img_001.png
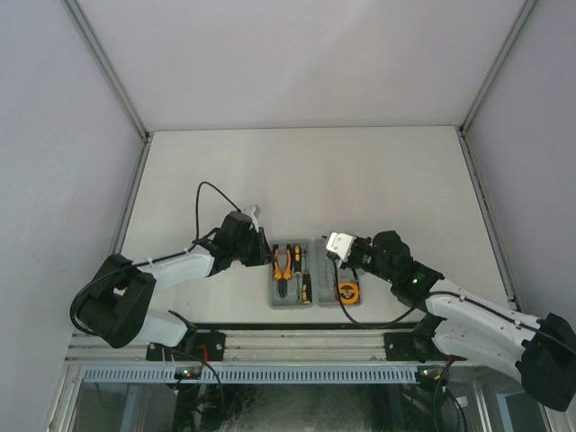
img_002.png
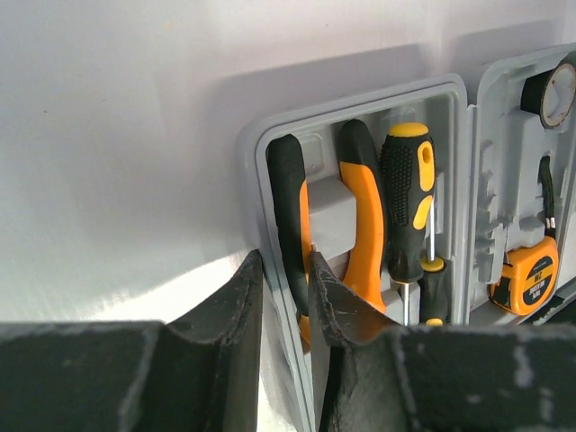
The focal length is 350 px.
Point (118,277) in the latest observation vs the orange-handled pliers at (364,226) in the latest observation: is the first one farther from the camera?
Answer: nope
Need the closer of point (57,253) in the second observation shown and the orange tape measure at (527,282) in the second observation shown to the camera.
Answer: point (57,253) in the second observation shown
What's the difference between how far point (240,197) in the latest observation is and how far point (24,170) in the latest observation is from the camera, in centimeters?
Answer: roughly 3.9 centimetres
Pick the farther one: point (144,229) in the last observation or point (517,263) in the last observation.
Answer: point (517,263) in the last observation
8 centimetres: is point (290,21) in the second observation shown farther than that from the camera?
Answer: yep
